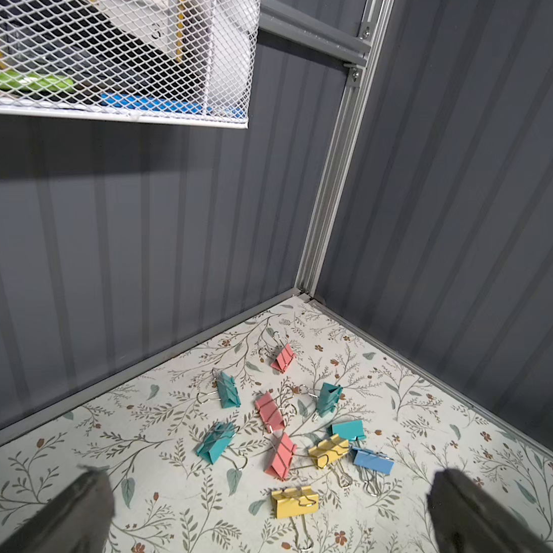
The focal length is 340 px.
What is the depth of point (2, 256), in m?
0.340
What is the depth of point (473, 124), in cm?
54.6
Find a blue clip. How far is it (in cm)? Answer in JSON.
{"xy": [221, 435], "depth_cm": 42.6}
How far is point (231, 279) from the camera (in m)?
0.643
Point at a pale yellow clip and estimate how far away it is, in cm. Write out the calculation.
Pixel: (298, 501)
Opposite edges: (276, 505), (319, 497)
Size in the image = sqrt((319 - 276)^2 + (505 - 497)^2) = 44 px
Real size ≈ 5.2 cm
Distance from the camera = focal length * real size / size in the image = 340 * 5.2 / 44 = 40.2 cm
